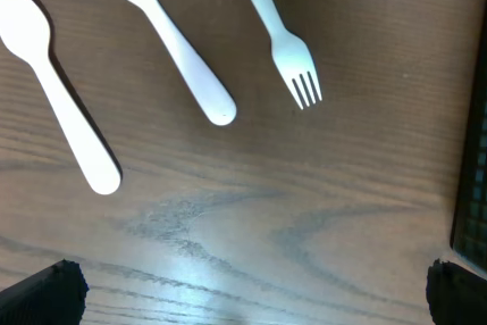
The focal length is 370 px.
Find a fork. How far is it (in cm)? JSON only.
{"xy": [291, 53], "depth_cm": 26.6}
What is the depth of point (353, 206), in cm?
27.7
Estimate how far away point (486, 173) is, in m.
0.247
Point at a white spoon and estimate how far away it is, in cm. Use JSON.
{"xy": [21, 22], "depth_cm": 26.1}
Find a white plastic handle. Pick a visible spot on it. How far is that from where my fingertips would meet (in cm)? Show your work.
Where the fingertips would meet: pixel (249, 282), depth ≈ 9.5 cm
White plastic handle: pixel (102, 174), depth ≈ 26.6 cm
Forward = object depth - fingertip depth = 26.6 - 9.5 = 17.1 cm
Right of the fingertips ≈ -10.8 cm
Down from the fingertips ≈ -1.8 cm
Distance = √(forward² + right² + down²) = √(17.1² + (-10.8)² + (-1.8)²) = 20.3 cm
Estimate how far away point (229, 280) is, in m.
0.272
